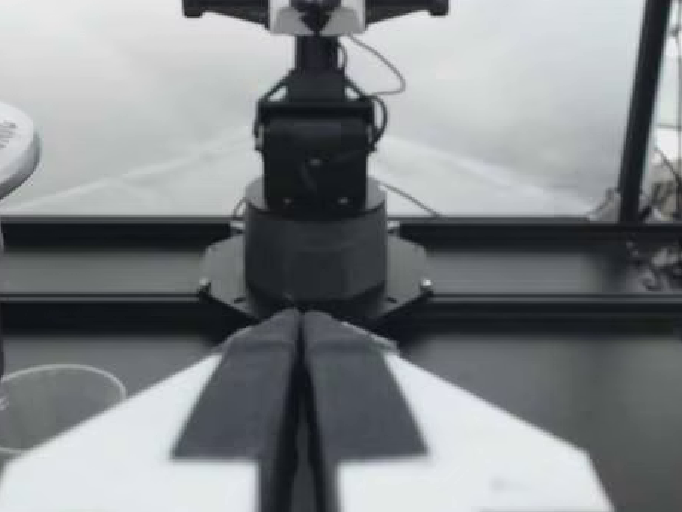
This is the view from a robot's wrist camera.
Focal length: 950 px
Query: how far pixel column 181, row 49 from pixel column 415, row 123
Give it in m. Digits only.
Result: 0.255
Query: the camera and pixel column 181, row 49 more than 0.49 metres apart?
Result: Yes.
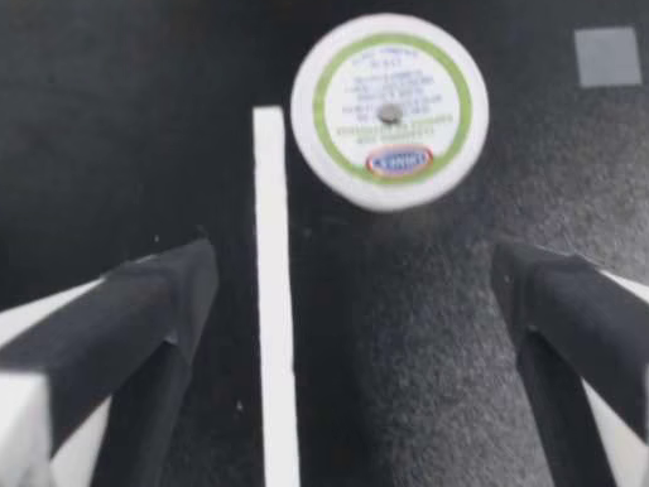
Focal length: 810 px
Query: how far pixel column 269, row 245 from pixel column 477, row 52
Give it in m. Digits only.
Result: 0.088
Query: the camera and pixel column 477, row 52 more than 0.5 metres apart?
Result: No.
